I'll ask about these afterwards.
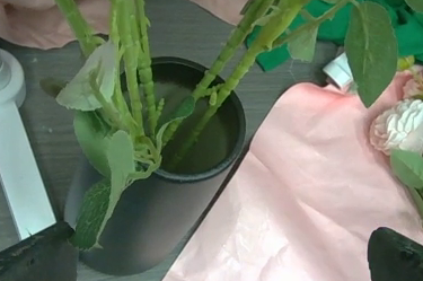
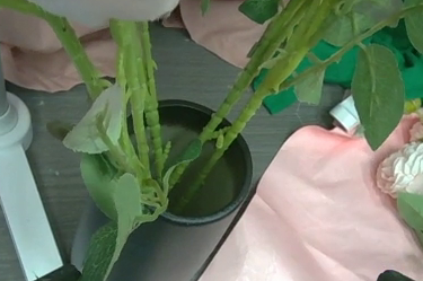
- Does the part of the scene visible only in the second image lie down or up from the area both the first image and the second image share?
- Up
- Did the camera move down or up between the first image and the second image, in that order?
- Up
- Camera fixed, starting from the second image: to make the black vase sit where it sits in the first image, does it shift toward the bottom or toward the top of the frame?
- Toward the top
